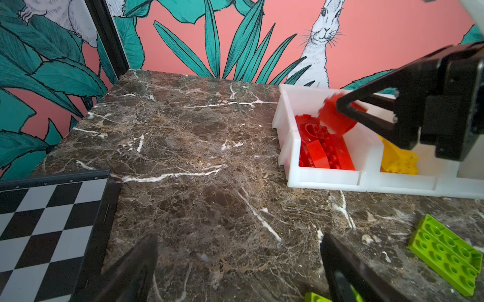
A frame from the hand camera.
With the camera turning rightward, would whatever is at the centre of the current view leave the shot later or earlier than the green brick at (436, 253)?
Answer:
earlier
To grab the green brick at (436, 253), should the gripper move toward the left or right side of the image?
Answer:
right
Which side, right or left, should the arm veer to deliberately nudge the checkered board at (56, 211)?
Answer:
left
